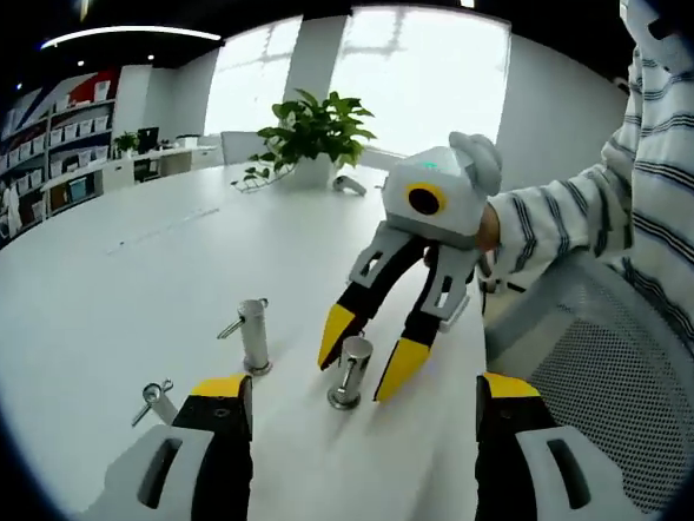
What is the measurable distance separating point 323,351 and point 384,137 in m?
2.482

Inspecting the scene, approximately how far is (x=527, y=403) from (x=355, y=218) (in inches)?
22.03

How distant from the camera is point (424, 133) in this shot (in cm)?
210.0

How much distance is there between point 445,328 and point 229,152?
1.398 meters

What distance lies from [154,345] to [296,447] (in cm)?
16.3

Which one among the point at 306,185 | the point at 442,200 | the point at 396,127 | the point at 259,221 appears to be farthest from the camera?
the point at 396,127

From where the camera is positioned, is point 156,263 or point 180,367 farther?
point 156,263

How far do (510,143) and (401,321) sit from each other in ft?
7.748

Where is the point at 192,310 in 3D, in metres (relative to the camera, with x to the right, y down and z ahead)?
(-0.171, 0.053, 0.233)

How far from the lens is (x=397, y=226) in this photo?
0.659 ft

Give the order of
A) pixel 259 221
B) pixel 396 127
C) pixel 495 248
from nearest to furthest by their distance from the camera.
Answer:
pixel 495 248, pixel 259 221, pixel 396 127

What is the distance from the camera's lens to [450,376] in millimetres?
213

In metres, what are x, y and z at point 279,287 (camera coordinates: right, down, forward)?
(-0.084, 0.033, 0.304)

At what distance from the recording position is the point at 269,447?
13.1 cm

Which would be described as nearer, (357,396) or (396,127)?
(357,396)

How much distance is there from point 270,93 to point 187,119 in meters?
2.000

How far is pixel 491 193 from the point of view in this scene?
152 mm

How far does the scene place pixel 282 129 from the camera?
0.731m

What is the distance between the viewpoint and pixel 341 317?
0.180 metres

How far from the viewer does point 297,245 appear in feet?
1.368

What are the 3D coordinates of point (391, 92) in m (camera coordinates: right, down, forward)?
(0.419, -1.676, 2.050)

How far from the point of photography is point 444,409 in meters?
0.177

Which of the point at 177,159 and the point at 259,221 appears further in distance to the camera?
the point at 177,159
